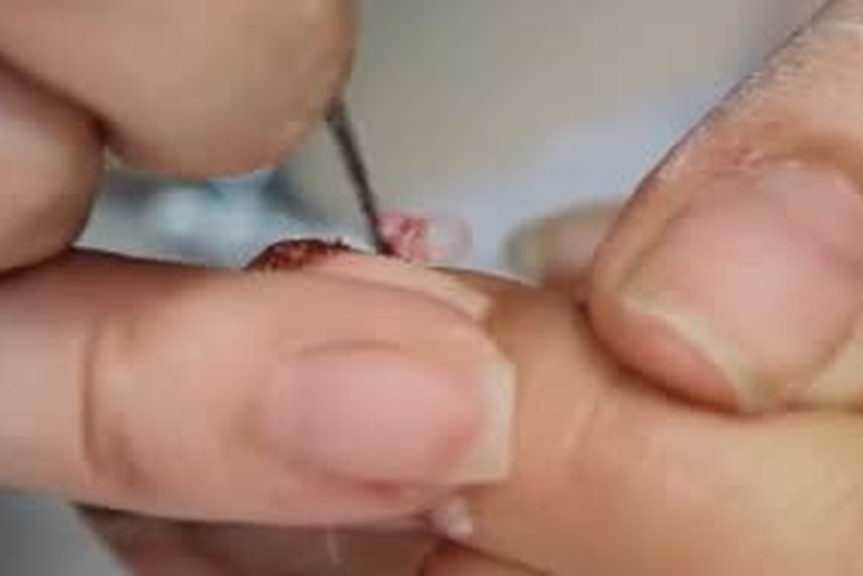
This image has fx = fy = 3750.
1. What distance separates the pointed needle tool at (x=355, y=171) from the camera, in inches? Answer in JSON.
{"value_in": 9.6}
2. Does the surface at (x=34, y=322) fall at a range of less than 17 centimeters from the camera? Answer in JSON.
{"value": false}
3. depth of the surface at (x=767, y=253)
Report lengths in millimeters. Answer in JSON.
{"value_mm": 217}
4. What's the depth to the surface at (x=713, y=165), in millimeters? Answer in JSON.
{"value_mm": 222}
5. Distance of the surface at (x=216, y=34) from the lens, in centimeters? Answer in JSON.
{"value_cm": 19.9}
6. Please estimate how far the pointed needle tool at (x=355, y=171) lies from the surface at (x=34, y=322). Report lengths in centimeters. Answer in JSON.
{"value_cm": 3.3}
